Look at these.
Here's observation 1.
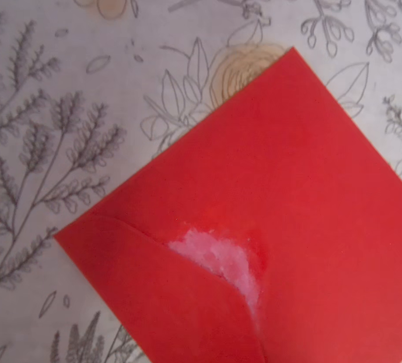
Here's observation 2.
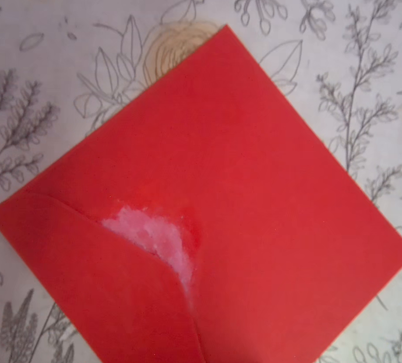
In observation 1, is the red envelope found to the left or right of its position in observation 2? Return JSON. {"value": "right"}
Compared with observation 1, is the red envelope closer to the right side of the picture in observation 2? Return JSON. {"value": "no"}
